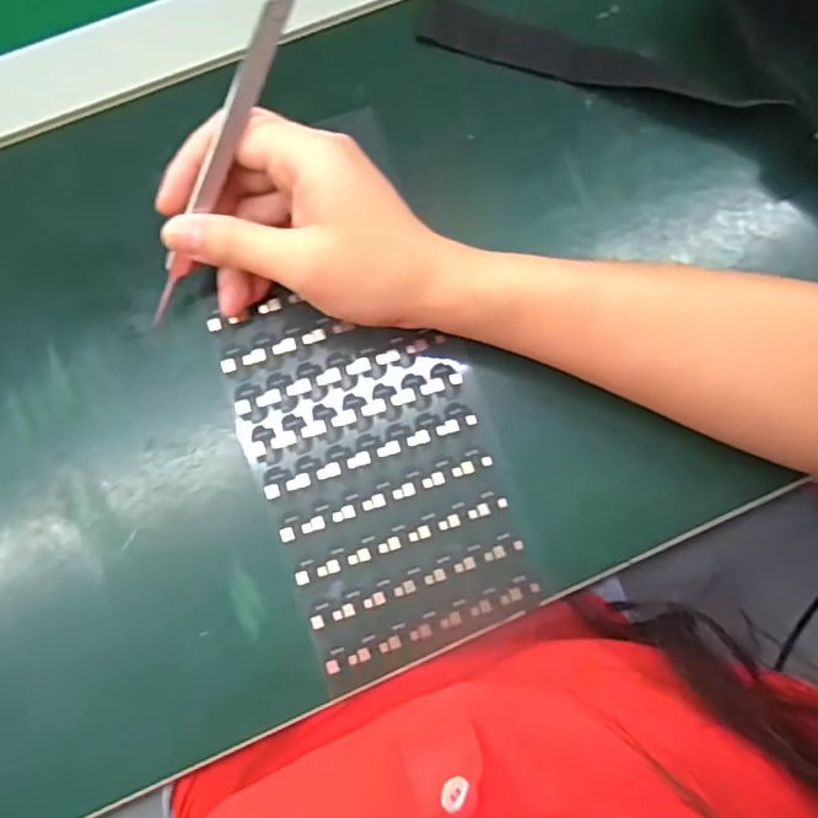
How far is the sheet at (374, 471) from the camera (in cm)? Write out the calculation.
Edges: (283, 294), (408, 665)
Real span ≈ 18.3 cm
Span in pixels = √((408 - 283)² + (665 - 294)²) = 391 px
Focal length ≈ 710 px
Depth = focal length · real span / span in pixels = 710 · 18.3 / 391 = 33.2 cm
